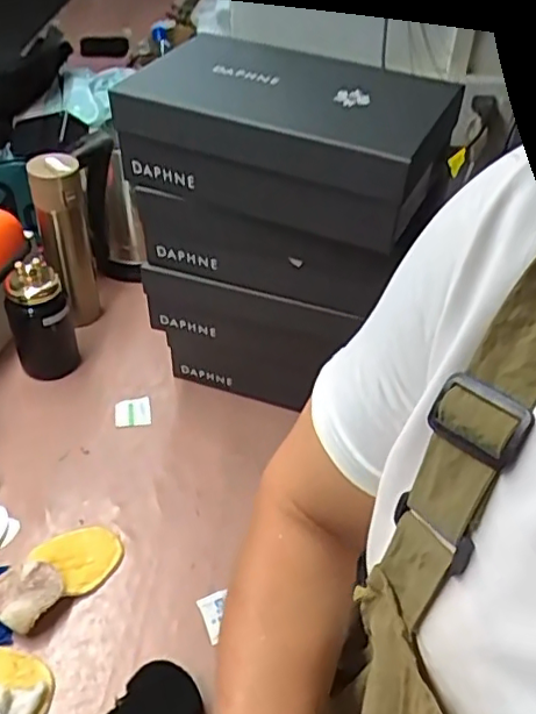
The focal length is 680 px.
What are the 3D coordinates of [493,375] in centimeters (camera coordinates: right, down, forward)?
(8.8, 0.7, 26.4)

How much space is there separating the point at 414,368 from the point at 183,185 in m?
0.452

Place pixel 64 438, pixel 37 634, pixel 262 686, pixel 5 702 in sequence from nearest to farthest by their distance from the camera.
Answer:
pixel 262 686 < pixel 5 702 < pixel 37 634 < pixel 64 438

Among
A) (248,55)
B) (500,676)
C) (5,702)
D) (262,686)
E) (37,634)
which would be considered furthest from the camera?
(248,55)

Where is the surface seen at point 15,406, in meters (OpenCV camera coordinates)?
(-0.323, 0.063, 0.857)

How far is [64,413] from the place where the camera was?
2.775ft

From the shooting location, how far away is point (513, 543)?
250 millimetres

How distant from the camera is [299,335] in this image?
2.493ft

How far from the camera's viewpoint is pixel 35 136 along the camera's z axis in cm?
113.3

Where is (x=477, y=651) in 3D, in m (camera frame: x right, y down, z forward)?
(0.082, 0.115, 0.260)

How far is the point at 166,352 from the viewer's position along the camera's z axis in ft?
2.979

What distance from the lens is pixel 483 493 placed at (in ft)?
0.849

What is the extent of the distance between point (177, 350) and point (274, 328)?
16.8cm

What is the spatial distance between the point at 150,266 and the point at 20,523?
0.320 meters

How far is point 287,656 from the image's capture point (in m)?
0.370

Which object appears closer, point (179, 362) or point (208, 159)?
point (208, 159)

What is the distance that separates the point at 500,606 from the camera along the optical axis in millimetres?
253

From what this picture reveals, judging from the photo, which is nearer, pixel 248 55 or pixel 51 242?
pixel 248 55

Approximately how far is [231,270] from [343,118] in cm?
19.6

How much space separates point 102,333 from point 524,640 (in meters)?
0.797

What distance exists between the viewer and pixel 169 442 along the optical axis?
0.835 m

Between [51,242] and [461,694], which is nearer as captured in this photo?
[461,694]

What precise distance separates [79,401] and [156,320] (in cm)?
14.9
